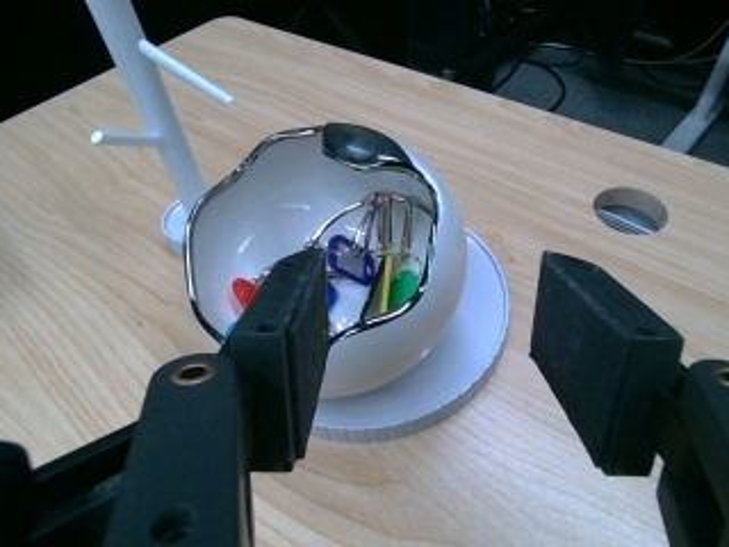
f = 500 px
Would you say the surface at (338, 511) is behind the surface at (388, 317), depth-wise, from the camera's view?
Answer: yes
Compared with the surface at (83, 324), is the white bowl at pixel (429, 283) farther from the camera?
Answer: no
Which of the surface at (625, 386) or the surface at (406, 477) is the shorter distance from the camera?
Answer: the surface at (625, 386)
